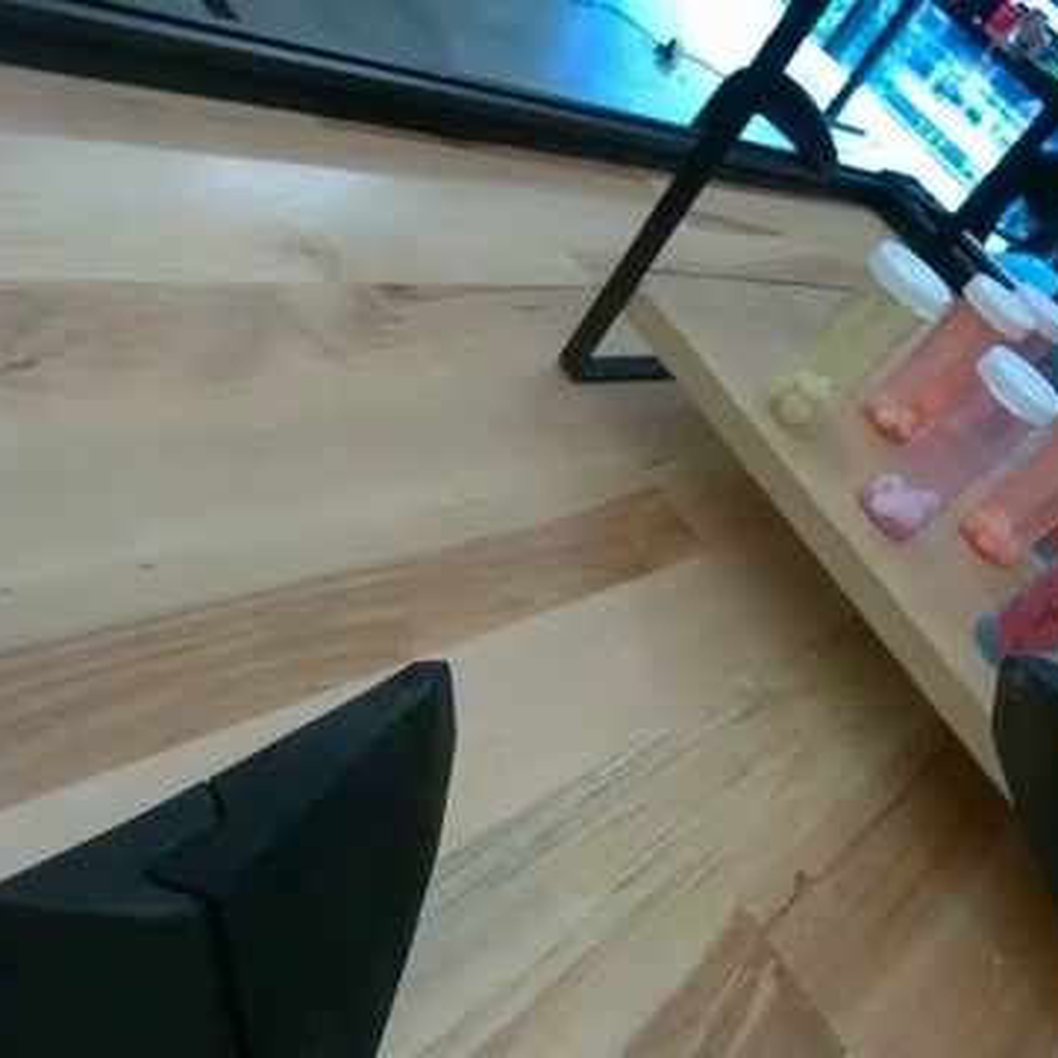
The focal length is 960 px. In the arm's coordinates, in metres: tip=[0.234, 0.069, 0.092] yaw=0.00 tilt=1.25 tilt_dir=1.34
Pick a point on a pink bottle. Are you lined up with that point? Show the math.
Pink bottle: at (1003, 407)
Spot straight below the gripper: (366, 1011)
Gap right in the picture ≈ 0.114 m
Gap up in the picture ≈ 0.155 m
Picture right, in the arm's axes = (cos(yaw), sin(yaw)) = (cos(0.00), sin(0.00)) = (1.000, 0.000)
Picture up, in the arm's axes = (-sin(yaw), cos(yaw)) = (0.000, 1.000)
Move = gap right × picture right + gap up × picture up = 0.114 × (1.000, 0.000) + 0.155 × (0.000, 1.000) = (0.114, 0.155) m
Target = tip + move = (0.234, 0.069) + (0.114, 0.155) = (0.348, 0.224) m
Distance to move = √(0.114² + 0.155²) = 0.192 m
Lined up (within 0.02 m)? 0.192 ≥ 0.02, so no
